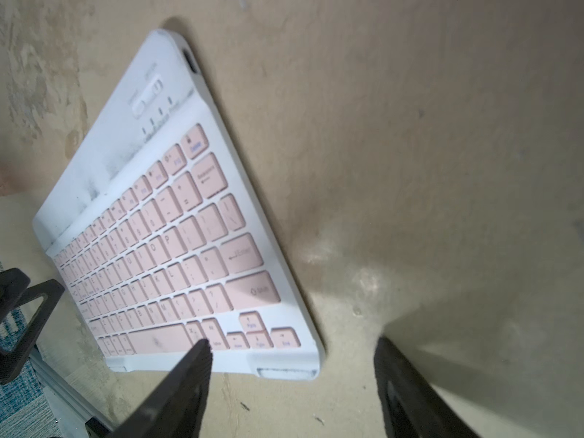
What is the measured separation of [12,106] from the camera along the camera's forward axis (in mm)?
194

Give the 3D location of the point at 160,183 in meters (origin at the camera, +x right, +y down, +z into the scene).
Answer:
(-0.067, -0.017, 0.125)

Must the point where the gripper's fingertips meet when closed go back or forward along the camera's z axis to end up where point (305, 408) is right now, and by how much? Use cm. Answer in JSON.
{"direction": "forward", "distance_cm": 3.7}

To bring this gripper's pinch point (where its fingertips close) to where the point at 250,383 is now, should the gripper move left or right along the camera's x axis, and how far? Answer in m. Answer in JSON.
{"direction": "left", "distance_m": 0.026}

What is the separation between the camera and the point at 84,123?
0.152m

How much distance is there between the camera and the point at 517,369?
7.8cm

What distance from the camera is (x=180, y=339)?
0.542ft

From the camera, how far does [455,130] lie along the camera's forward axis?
68 mm

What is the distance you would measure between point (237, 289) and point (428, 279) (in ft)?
0.277

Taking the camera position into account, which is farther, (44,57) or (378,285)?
(44,57)

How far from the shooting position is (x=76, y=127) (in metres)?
0.157

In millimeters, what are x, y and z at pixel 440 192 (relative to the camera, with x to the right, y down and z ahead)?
(45, -8, 75)

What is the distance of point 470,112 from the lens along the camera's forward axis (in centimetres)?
6.6

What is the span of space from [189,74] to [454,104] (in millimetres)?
93

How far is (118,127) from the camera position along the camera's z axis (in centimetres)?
12.8

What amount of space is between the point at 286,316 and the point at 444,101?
0.096 meters

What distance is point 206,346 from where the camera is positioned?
0.091 meters

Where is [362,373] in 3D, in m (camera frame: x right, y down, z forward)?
(0.031, 0.063, 0.108)

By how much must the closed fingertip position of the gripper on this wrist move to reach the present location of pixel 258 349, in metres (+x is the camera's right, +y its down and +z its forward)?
(-0.019, 0.014, 0.034)

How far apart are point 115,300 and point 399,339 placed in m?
0.210

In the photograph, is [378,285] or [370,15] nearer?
[370,15]

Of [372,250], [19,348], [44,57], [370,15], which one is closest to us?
[370,15]

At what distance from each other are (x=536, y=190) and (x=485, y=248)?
0.019 metres

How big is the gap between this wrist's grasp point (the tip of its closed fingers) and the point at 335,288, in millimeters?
30

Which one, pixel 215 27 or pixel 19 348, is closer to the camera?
pixel 215 27

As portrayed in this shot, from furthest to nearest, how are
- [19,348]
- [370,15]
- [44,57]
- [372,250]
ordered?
[19,348]
[44,57]
[372,250]
[370,15]

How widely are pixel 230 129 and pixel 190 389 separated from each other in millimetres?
89
